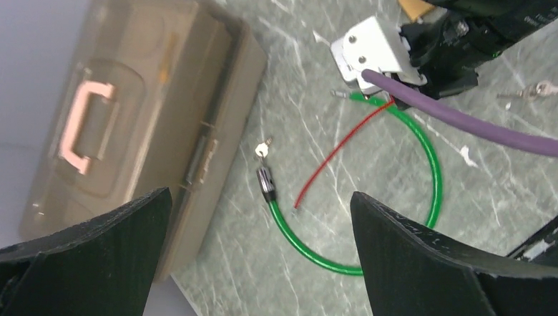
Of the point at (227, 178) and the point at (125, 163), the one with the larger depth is the point at (227, 178).
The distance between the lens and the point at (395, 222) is 0.101 m.
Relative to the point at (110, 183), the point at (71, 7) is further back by 0.120 m.
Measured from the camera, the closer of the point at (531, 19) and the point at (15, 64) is the point at (531, 19).
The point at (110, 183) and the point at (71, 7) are 0.334 m apart.
